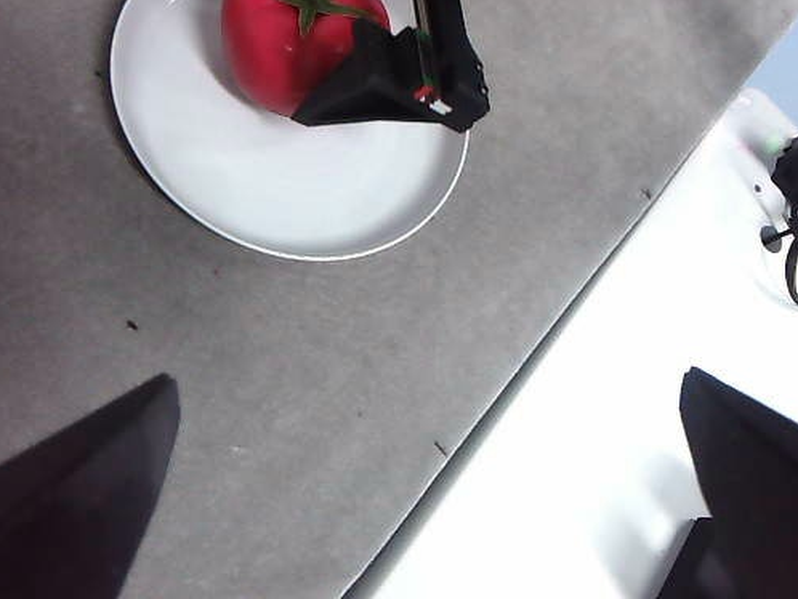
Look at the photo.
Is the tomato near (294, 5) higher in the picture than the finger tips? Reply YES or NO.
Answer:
YES.
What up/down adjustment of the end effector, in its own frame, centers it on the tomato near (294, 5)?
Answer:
Go 4.4 cm up.
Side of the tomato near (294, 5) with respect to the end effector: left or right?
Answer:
That's left.
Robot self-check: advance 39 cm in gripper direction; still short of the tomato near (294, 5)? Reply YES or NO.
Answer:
NO.
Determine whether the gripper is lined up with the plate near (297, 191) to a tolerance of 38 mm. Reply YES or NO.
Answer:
NO.
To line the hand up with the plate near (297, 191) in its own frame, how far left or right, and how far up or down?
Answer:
Move the gripper 7.0 cm left and 4.8 cm down.
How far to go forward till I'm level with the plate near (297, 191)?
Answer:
I'd say 24.9 cm.
